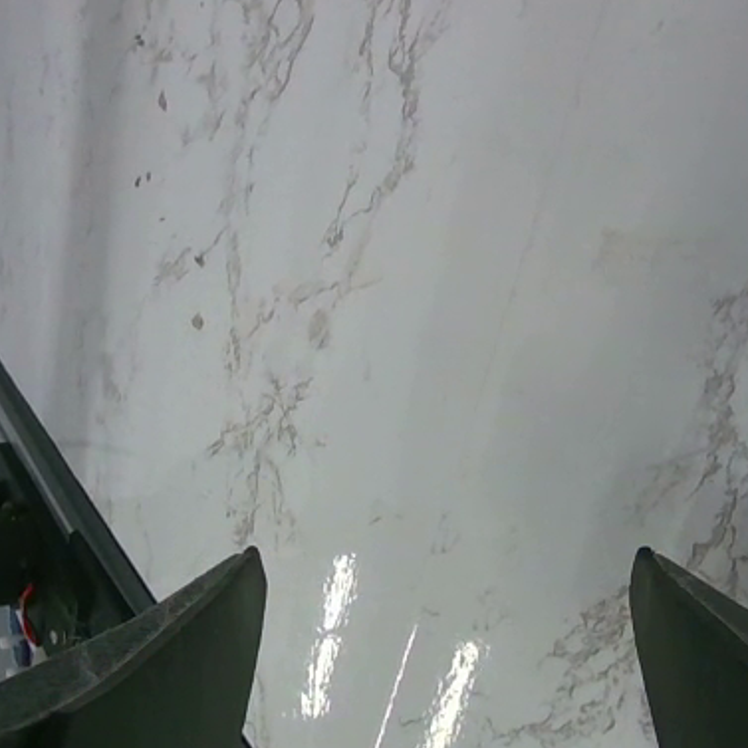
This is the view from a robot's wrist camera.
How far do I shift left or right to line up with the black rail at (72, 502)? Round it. Probably 23 cm to the left.
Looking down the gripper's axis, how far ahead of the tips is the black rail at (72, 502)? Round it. 20 cm along the approach axis.
